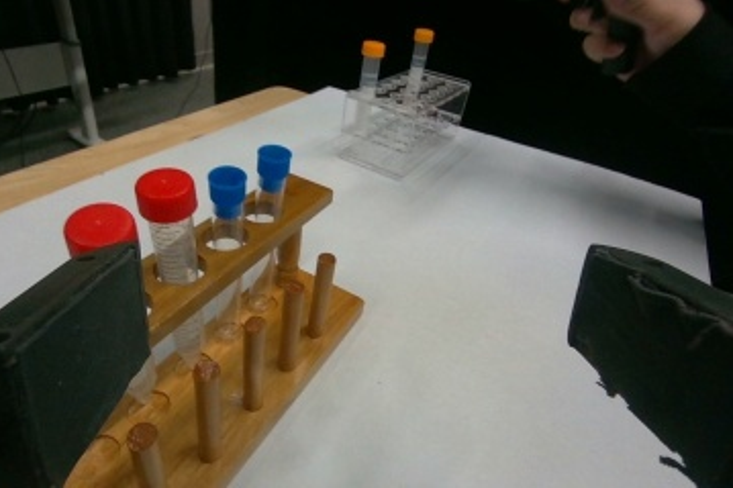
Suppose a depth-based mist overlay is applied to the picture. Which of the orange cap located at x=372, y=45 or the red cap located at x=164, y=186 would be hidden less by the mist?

The red cap.

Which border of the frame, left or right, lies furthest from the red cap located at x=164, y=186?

Right.

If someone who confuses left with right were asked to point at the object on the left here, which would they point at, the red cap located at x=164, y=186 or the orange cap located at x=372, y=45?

The orange cap.

